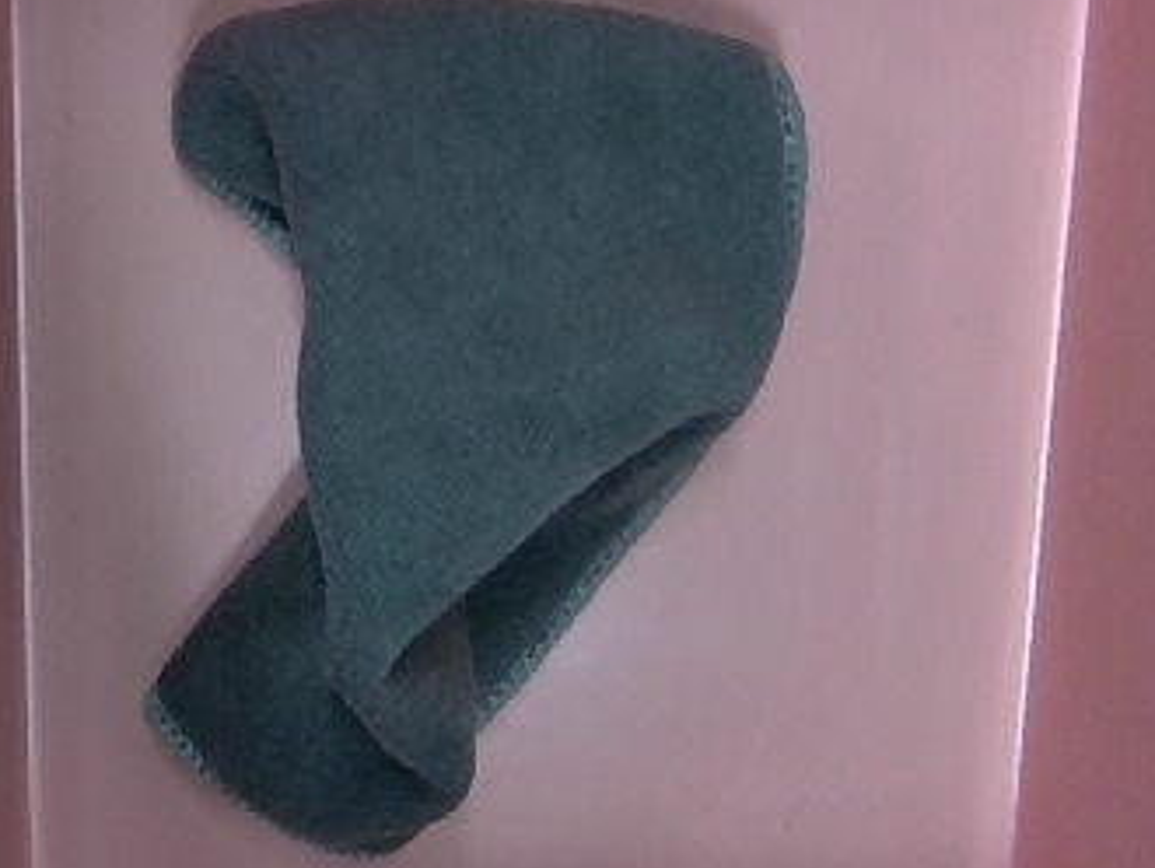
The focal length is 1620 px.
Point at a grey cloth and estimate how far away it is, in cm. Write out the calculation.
Location: (537, 204)
Endpoints: (459, 798), (496, 0)
Size in pixels = sqrt((496 - 459)^2 + (798 - 0)^2) = 799 px
True size: about 17.3 cm
Distance = focal length * true size / size in pixels = 1620 * 17.3 / 799 = 35.1 cm
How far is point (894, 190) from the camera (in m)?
0.34
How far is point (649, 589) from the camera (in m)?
0.36
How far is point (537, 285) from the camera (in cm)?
33.0
